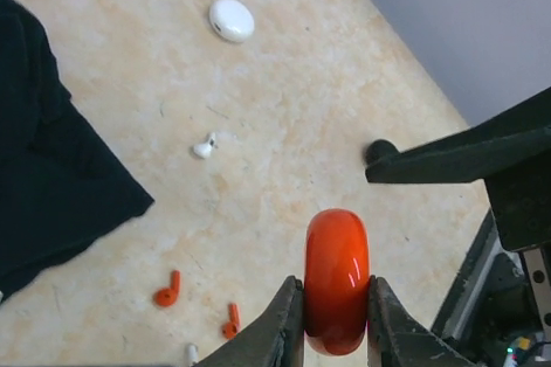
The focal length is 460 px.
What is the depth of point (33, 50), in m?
0.300
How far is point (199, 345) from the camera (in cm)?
36.7
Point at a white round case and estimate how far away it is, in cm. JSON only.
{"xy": [233, 19], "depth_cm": 48.4}
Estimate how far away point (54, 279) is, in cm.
32.1
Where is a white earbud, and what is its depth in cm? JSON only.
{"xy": [202, 146], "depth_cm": 42.1}
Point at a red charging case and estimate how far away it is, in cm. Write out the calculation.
Pixel: (338, 263)
Opposite edges: (337, 208), (337, 355)
Apparent size = 355 - 208 = 147 px
Physical size ≈ 4.6 cm
Depth = focal length * physical size / apparent size = 460 * 4.6 / 147 = 14.4 cm
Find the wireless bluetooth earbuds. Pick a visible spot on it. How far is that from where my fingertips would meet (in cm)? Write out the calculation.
Where the fingertips would meet: at (338, 289), depth ≈ 14.9 cm
Wireless bluetooth earbuds: at (170, 292), depth ≈ 35.7 cm
Ahead = object depth - fingertip depth = 35.7 - 14.9 = 20.8 cm
Right of the fingertips ≈ -13.1 cm
Down from the fingertips ≈ 2.9 cm
Straight-line distance = sqrt(ahead^2 + right^2 + down^2) = sqrt(20.8^2 + (-13.1)^2 + 2.9^2) = 24.8 cm
